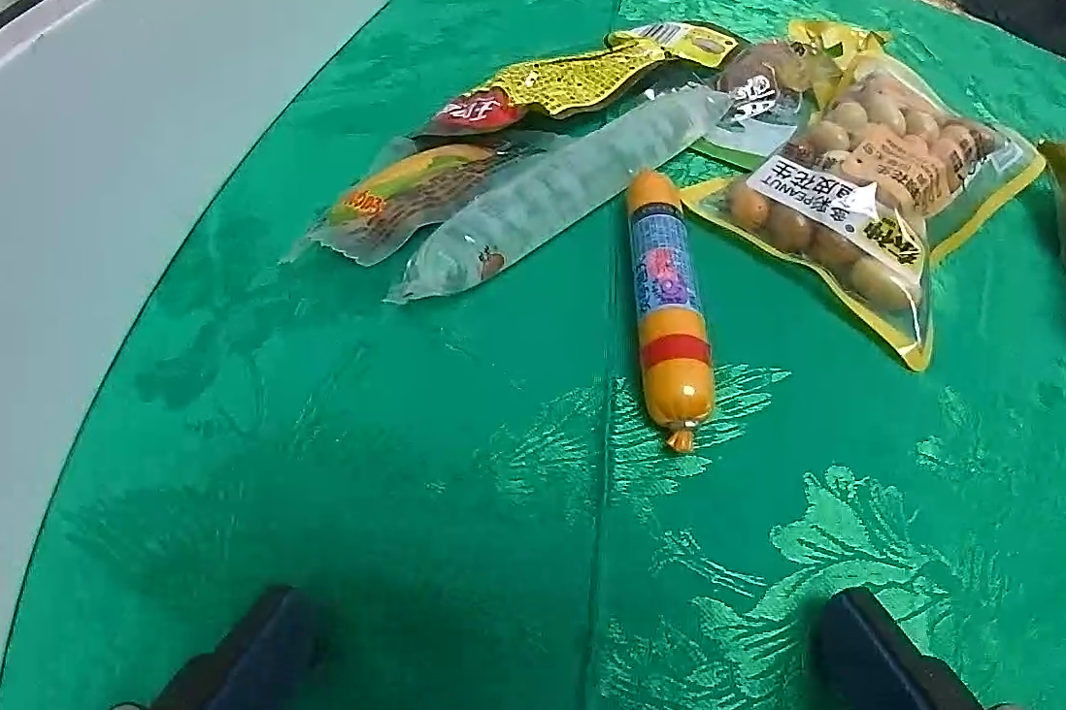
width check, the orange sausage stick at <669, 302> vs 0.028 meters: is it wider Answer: nope
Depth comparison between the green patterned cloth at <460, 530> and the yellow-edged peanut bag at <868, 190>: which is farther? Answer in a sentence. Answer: The yellow-edged peanut bag is the farther one.
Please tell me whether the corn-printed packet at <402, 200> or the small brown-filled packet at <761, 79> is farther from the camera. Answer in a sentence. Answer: It's the small brown-filled packet.
